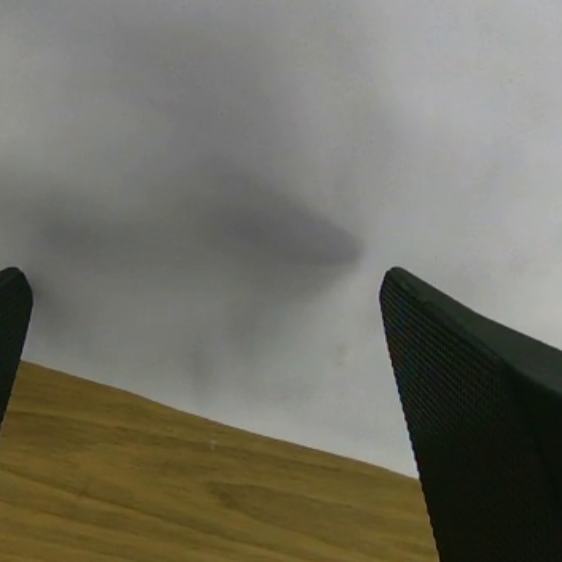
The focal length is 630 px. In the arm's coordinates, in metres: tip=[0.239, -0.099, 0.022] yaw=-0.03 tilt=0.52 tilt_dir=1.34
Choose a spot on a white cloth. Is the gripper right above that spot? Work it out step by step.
White cloth: at (196, 70)
Spot straight below the gripper: (196, 263)
Error right in the picture ≈ 0.001 m
Error up in the picture ≈ 0.049 m
Picture right, in the arm's axes = (cos(yaw), sin(yaw)) = (cos(-0.03), sin(-0.03)) = (1.000, -0.030)
Picture up, in the arm's axes = (-sin(yaw), cos(yaw)) = (0.030, 1.000)
Move = error right · picture right + error up · picture up = 0.001 · (1.000, -0.030) + 0.049 · (0.030, 1.000) = (0.002, 0.049) m
Goal = tip + move = (0.239, -0.099) + (0.002, 0.049) = (0.241, -0.050) m
Distance to move = √(0.002² + 0.049²) = 0.049 m
Lined up (within 0.02 m)? 0.049 ≥ 0.02, so no
